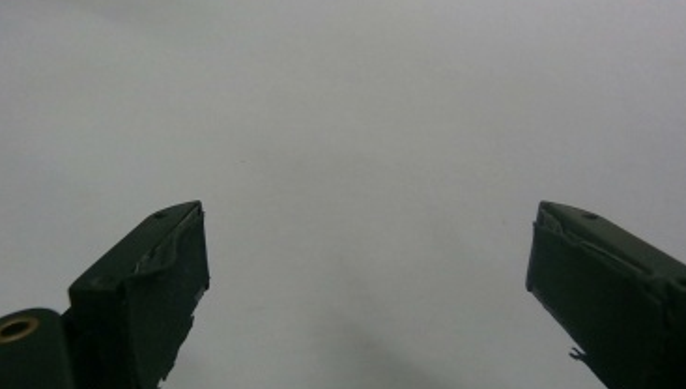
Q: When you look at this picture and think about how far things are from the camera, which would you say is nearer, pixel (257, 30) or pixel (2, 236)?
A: pixel (2, 236)
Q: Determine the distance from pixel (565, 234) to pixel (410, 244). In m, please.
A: about 0.085 m
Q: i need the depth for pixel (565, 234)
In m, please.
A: about 0.084 m
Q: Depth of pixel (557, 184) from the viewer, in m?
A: about 0.197 m
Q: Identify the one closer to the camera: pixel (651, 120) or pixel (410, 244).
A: pixel (410, 244)
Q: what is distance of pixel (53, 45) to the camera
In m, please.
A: about 0.212 m
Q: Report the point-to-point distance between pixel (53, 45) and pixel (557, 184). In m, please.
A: about 0.269 m
